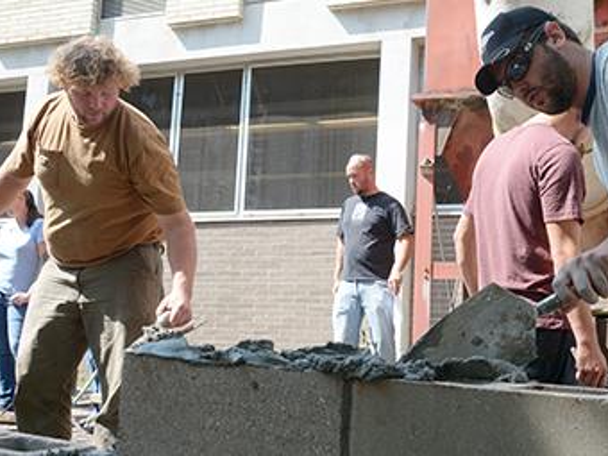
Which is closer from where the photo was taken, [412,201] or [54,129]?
[54,129]

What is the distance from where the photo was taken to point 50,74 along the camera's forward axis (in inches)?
144

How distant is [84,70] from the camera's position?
3.55m

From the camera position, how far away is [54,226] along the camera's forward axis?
392 cm

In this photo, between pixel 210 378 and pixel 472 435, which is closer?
pixel 472 435

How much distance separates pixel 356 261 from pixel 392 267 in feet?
0.85

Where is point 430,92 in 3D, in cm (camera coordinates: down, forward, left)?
(-66, 470, -61)

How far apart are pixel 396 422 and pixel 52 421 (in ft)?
6.83

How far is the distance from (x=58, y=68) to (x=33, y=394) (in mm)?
1241

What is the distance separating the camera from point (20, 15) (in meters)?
11.9

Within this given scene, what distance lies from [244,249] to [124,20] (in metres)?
3.13

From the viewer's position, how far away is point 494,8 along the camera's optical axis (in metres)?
4.13

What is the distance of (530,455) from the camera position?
2004 mm

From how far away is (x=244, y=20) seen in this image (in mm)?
10481

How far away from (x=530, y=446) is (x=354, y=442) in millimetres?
421

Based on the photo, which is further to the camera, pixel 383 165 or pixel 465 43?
pixel 383 165

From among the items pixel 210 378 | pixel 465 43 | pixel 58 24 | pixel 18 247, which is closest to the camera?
pixel 210 378

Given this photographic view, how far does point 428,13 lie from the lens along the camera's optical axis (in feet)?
16.0

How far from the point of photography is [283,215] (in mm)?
10237

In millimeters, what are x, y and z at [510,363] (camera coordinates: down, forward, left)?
(334, 2337, -505)

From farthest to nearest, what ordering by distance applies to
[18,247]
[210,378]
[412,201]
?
[412,201] > [18,247] > [210,378]

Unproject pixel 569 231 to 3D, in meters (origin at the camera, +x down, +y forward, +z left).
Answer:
(0.01, 3.29, -0.92)

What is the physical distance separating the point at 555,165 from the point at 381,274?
360 cm
